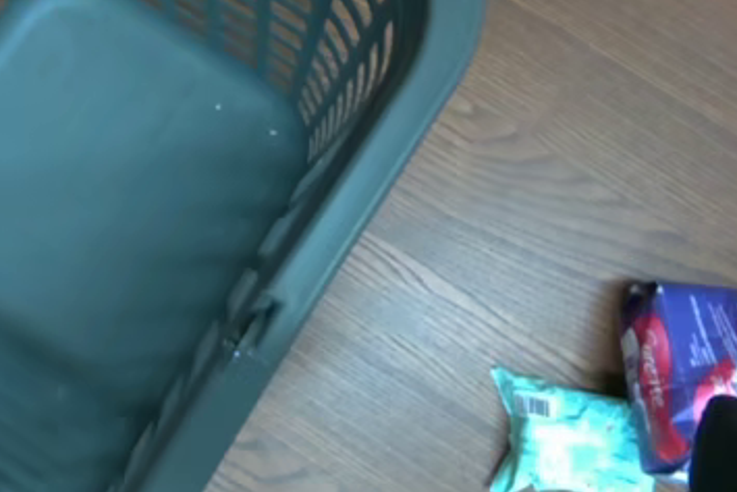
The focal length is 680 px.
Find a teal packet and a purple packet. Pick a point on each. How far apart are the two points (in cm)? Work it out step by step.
Teal packet: pixel (576, 453), depth: about 44.0 cm
Purple packet: pixel (713, 339), depth: about 42.2 cm
Offset across the image: about 11.2 cm
Depth offset = 44.0 - 42.2 = 1.8 cm
Total distance = sqrt(offset across the image^2 + depth offset^2) = sqrt(11.2^2 + 1.8^2) = 11.3 cm
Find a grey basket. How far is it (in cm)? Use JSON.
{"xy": [67, 48], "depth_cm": 47.8}
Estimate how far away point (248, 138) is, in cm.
48.1
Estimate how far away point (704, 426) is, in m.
0.09
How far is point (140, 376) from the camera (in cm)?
45.8
